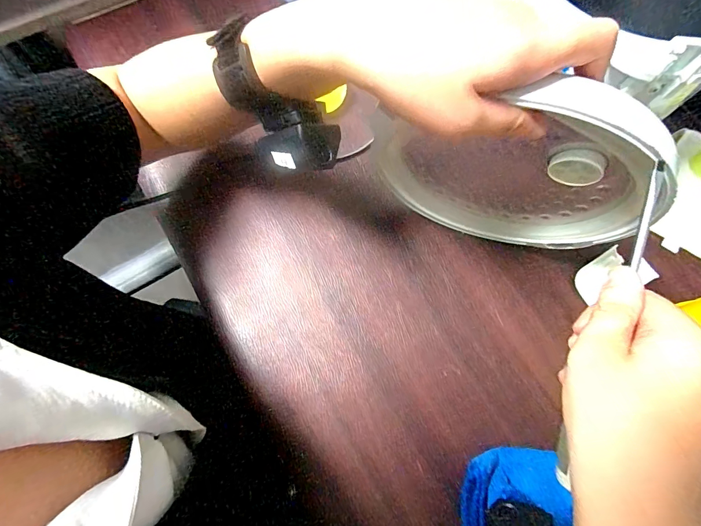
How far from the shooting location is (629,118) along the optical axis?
0.622ft

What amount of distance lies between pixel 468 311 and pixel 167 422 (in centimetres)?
27.4

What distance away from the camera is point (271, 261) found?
36.7cm

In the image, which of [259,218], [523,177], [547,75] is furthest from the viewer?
[259,218]

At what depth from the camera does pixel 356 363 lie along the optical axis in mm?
341

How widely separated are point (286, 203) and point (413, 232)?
0.457 feet

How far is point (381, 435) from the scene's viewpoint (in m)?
0.33

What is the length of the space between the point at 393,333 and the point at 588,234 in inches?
7.54

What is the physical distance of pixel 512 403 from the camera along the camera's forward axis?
0.33 meters

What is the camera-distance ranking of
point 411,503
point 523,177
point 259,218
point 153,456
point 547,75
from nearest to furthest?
point 547,75 → point 153,456 → point 523,177 → point 411,503 → point 259,218

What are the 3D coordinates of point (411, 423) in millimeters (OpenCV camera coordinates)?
(57, 149, 331)

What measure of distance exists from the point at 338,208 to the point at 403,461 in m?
0.26

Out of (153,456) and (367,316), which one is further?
(367,316)

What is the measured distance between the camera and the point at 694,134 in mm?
411

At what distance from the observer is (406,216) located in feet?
1.26

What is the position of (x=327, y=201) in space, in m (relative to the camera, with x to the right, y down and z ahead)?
(-0.025, -0.067, 0.388)

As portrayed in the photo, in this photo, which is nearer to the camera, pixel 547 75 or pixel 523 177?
pixel 547 75

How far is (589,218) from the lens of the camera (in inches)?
11.47

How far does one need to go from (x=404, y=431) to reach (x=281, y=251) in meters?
0.21

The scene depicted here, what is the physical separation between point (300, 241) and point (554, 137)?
246mm

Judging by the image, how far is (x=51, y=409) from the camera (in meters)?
0.15

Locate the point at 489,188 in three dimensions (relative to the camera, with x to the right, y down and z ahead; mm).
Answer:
(120, -64, 308)

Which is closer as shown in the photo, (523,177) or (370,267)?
(523,177)
